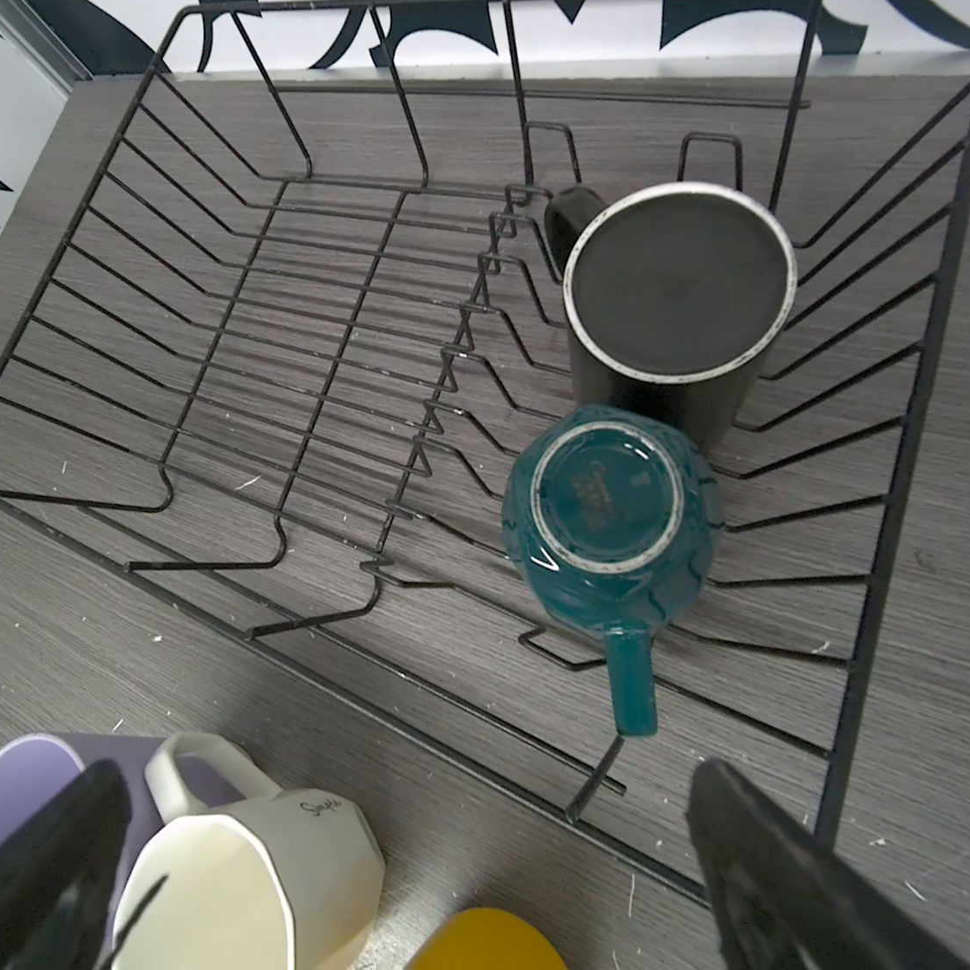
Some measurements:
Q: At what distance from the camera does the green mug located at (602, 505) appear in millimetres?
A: 186 mm.
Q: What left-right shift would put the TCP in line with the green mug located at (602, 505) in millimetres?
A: From here, 58 mm right.
